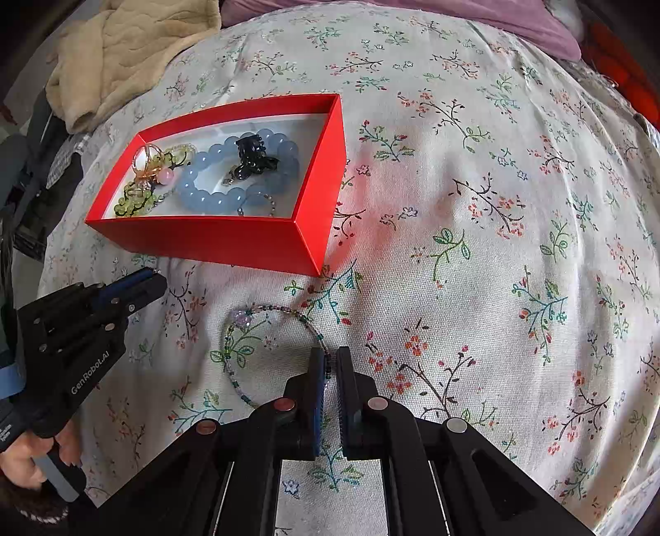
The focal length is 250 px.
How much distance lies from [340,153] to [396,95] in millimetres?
104

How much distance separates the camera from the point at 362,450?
6.5 centimetres

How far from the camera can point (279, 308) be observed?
13.7cm

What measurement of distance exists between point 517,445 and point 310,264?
0.15 metres

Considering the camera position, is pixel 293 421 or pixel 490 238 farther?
pixel 490 238

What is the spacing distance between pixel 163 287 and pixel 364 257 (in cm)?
14.3

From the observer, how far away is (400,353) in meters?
0.12

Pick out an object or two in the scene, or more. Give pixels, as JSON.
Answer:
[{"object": "thin beaded bracelet", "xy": [264, 317]}]

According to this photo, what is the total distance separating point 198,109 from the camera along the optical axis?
8.11 inches

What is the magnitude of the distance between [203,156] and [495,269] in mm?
189

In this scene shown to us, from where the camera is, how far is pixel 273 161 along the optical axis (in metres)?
0.12

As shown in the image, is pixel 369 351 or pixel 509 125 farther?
pixel 509 125

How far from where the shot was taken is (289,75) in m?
0.20

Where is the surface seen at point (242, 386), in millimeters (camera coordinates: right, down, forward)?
(-50, 54, 130)

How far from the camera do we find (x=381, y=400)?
0.08m

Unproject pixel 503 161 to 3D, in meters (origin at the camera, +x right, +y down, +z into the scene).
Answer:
(0.130, -0.097, 0.141)

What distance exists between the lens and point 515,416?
3.88 inches

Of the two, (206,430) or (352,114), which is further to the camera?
(352,114)
